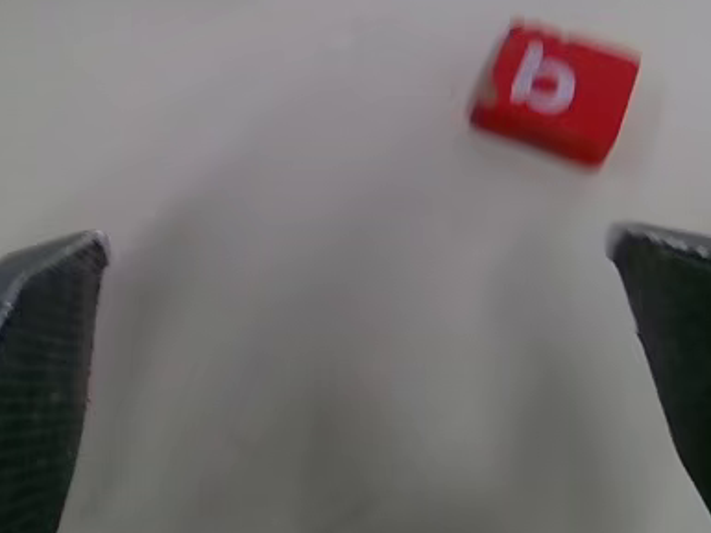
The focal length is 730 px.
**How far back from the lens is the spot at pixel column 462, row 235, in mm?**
approximately 145 millimetres

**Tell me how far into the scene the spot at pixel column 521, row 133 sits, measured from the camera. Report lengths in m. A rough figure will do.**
approximately 0.16 metres

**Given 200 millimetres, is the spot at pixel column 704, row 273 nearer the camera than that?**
yes

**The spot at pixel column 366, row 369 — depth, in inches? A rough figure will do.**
approximately 5 inches

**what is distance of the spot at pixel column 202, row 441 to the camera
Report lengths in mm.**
approximately 116 millimetres

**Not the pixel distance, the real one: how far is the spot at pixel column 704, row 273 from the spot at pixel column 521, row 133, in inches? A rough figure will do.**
approximately 3 inches

